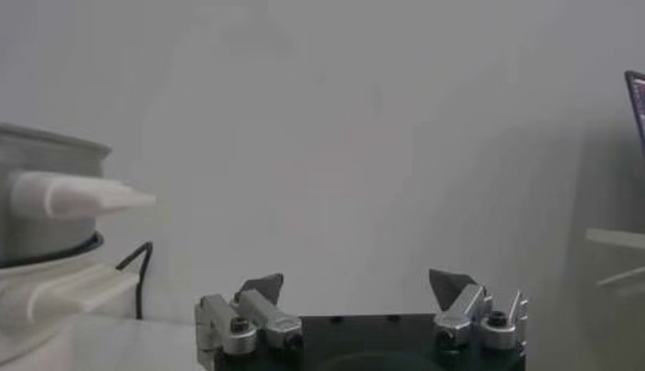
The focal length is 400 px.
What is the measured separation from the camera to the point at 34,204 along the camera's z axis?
20.9cm

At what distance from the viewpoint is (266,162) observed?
1.880 feet

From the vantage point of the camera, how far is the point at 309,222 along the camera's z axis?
0.58 metres

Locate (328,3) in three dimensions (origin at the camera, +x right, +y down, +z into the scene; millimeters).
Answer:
(9, -261, 572)

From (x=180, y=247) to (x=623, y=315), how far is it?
0.69 meters

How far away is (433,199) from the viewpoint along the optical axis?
59.1cm

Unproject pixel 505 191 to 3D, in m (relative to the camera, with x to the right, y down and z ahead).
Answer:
(0.285, 0.009, 0.600)

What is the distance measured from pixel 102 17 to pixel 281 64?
0.24m

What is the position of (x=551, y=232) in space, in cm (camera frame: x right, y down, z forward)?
(36.5, 7.4, 60.3)

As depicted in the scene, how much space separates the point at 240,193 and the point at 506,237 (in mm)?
409

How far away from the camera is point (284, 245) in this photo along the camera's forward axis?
1.889 feet

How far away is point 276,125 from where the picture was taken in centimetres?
57.3

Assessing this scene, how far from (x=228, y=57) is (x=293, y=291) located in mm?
345

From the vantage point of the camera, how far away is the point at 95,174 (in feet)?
0.91

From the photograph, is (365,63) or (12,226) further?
(365,63)

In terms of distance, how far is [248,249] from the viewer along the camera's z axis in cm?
57.2

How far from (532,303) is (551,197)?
17.0 centimetres

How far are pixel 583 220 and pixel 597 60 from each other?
0.853 ft

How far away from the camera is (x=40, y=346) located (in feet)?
0.82
